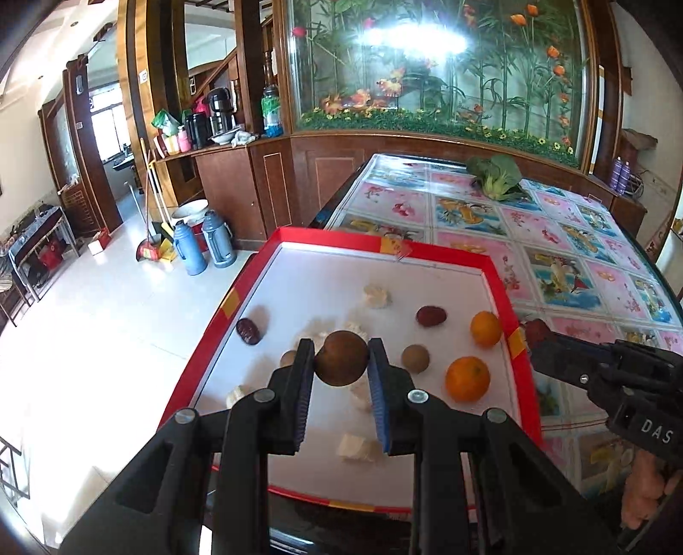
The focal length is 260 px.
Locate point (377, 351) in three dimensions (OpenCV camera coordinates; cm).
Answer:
(1.7, 3.0, 10.9)

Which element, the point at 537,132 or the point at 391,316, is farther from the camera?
the point at 537,132

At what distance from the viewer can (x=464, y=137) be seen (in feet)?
3.63

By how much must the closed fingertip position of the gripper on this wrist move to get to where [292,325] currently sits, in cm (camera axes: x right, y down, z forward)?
(-4.0, 0.4, 9.7)

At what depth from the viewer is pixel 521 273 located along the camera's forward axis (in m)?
0.29

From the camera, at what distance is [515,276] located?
0.930 ft

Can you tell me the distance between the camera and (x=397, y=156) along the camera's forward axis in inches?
26.54

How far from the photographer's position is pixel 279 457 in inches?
5.59

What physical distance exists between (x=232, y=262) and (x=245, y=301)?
4.802 ft

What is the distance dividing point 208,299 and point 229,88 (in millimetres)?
1388

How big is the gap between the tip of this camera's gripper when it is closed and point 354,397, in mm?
53

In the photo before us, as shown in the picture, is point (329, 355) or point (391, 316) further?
point (391, 316)

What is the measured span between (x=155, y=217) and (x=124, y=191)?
6.385 ft

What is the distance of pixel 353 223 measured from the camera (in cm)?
37.2

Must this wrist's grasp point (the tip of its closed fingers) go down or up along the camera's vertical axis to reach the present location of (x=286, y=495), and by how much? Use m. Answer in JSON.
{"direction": "down", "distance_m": 0.081}

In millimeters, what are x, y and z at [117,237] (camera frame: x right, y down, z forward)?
(-2512, -498, 2160)

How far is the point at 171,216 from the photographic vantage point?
1.56 meters

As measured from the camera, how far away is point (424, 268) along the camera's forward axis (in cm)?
29.1

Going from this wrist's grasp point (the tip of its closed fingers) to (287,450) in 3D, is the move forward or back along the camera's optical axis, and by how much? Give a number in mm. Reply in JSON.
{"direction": "back", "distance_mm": 64}

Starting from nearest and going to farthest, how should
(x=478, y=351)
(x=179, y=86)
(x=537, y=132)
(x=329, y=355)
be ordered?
1. (x=329, y=355)
2. (x=478, y=351)
3. (x=537, y=132)
4. (x=179, y=86)

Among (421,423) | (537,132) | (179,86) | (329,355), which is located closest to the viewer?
(421,423)

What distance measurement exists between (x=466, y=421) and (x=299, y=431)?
0.178ft

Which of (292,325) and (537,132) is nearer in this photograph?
(292,325)

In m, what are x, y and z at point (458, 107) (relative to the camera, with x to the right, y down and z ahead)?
(0.627, -0.908, 1.047)

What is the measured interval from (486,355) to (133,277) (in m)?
2.18

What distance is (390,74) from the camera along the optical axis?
1006 mm

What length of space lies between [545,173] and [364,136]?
1025mm
